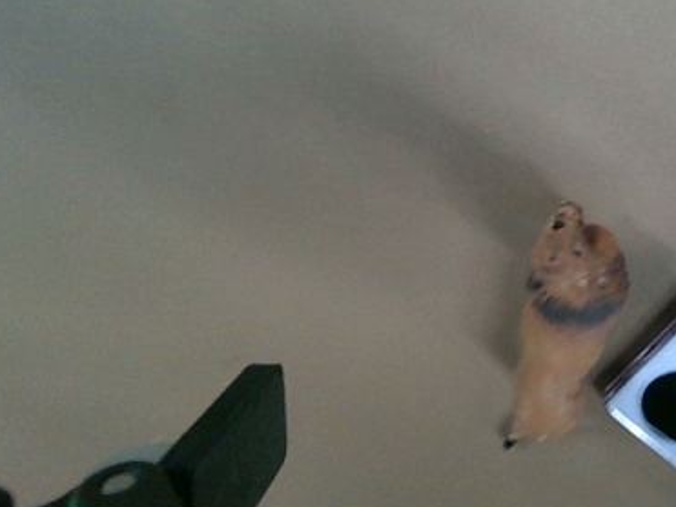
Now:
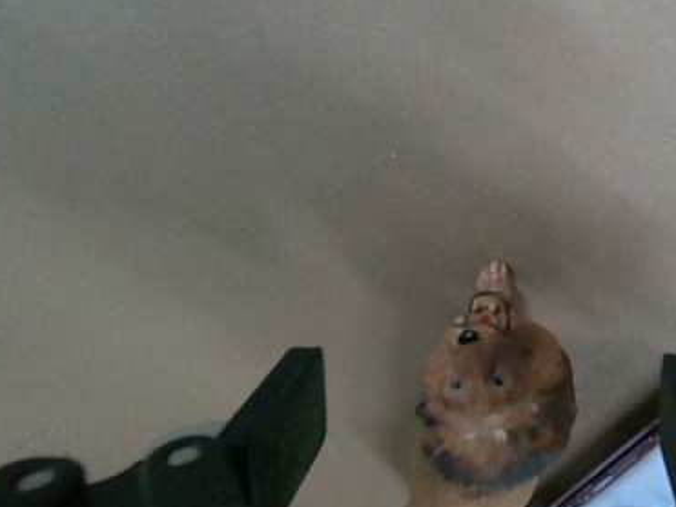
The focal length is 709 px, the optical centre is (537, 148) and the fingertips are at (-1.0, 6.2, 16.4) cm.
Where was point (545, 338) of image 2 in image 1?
[604, 234]
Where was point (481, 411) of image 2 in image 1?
[569, 271]
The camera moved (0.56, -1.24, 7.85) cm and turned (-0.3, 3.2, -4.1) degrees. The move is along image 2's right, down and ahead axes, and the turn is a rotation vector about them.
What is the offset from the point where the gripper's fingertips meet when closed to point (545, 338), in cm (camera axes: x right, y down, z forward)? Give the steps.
Match in image 1: (604, 234)
Lens distortion: small
With the camera's turn undone = (604, 234) rotated by (0.3, -3.2, 4.1) degrees = (558, 233)
Parallax in y = 233 − 338 = -105 px
Pixels from centre = 233 − 148 = 85 px
Depth = (focal length × move down − pixels from centre × move ahead) / parallax = (709 × (-1.24) − 85 × 7.85) / (-105) = (-879.16 − 667.25) / (-105) = -1546.41 / (-105) = 14.7 cm
Right of the camera = (x − centre x) × depth / focal length = (545 − 537) × 14.7 / 709 = 0.2 cm
Down from the camera = (y − centre y) × depth / focal length = (338 − 148) × 14.7 / 709 = 3.9 cm
Offset = (right, down, depth) − fingertips = (0.2, 3.9, 14.7) − (-1.0, 6.2, 16.4) = (1.2, -2.3, -1.7) cm
Between the fingers? no
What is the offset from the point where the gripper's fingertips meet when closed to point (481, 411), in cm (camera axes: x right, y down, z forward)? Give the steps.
Match in image 1: (569, 271)
Lens distortion: small
With the camera's turn undone = (569, 271) rotated by (0.3, -3.2, 4.1) degrees = (521, 268)
Parallax in y = 268 − 411 = -143 px
Pixels from centre = 268 − 148 = 120 px
Depth = (focal length × move down − pixels from centre × move ahead) / parallax = (709 × (-1.24) − 120 × 7.85) / (-143) = (-879.16 − 942) / (-143) = -1821.16 / (-143) = 12.7 cm
Right of the camera = (x − centre x) × depth / focal length = (481 − 537) × 12.7 / 709 = -1.0 cm
Down from the camera = (y − centre y) × depth / focal length = (411 − 148) × 12.7 / 709 = 4.7 cm
Offset = (right, down, depth) − fingertips = (-1.0, 4.7, 12.7) − (-1.0, 6.2, 16.4) = (0.0, -1.5, -3.7) cm
Between the fingers? no
